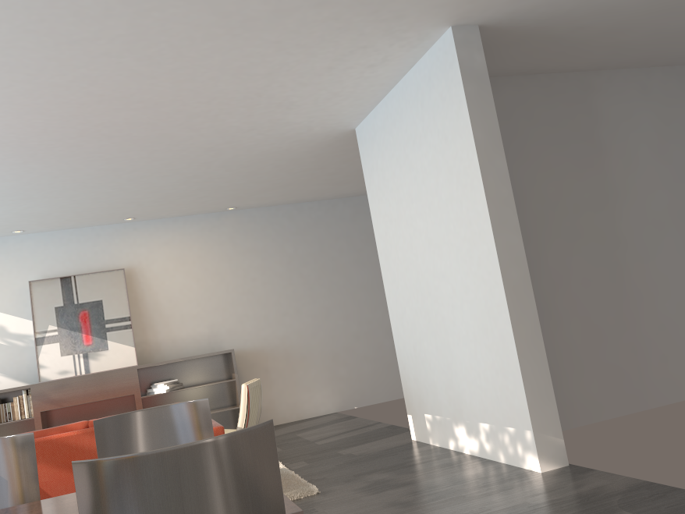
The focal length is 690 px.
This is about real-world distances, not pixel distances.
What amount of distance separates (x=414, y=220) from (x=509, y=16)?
1831 millimetres

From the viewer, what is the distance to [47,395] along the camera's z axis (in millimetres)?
8413

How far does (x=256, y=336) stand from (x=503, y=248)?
579 centimetres

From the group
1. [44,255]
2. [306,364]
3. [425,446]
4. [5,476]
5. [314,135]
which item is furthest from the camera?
[306,364]

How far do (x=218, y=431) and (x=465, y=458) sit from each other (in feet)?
6.43

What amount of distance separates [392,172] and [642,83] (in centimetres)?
263

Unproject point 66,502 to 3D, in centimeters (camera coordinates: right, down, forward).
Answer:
(-101, 90, 253)

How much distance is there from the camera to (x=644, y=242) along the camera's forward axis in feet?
21.0

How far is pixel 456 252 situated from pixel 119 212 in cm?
525

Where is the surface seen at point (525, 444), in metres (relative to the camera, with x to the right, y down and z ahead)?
(1.25, 1.28, 4.74)

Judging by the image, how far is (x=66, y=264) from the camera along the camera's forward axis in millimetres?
9339

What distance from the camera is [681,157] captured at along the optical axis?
6.67 metres

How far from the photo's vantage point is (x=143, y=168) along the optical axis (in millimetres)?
7149

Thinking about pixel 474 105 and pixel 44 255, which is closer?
pixel 474 105

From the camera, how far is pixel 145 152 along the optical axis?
661 cm

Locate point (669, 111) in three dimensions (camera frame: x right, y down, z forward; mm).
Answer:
(3172, -1418, 6716)

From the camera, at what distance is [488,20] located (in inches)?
195

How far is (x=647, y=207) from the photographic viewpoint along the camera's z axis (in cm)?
647

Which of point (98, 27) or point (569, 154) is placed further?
point (569, 154)

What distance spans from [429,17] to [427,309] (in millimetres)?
2441

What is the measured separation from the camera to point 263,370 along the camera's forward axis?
389 inches

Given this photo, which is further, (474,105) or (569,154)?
(569,154)

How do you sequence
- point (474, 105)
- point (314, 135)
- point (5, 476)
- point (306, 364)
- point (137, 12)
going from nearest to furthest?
1. point (5, 476)
2. point (137, 12)
3. point (474, 105)
4. point (314, 135)
5. point (306, 364)
